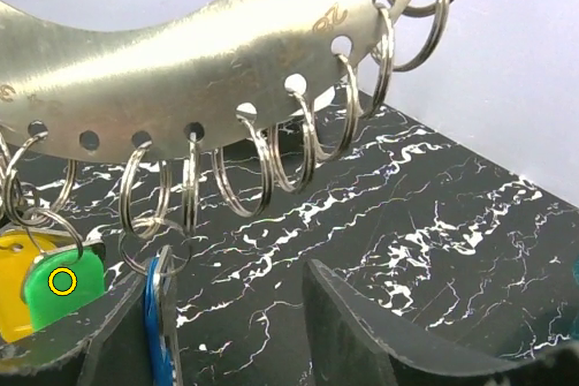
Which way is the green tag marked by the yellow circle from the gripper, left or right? left
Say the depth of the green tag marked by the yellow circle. ~12.4 cm
